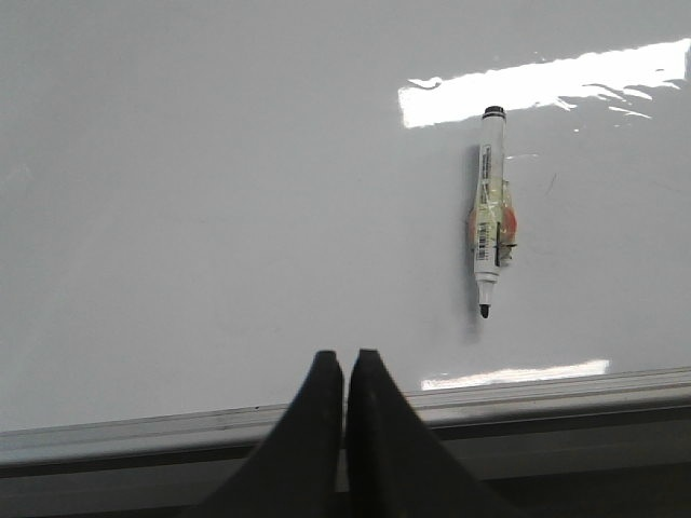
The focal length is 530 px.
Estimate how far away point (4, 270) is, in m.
0.359
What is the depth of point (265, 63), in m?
0.407
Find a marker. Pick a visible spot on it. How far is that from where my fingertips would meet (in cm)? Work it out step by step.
Where the fingertips would meet: at (344, 388), depth ≈ 11.6 cm
Marker: at (490, 178), depth ≈ 33.1 cm
Forward = object depth − fingertip depth = 33.1 − 11.6 = 21.5 cm
Right of the fingertips ≈ 9.0 cm
Down from the fingertips ≈ -6.9 cm
Distance = √(forward² + right² + down²) = √(21.5² + 9.0² + (-6.9)²) = 24.3 cm
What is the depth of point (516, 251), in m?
0.341
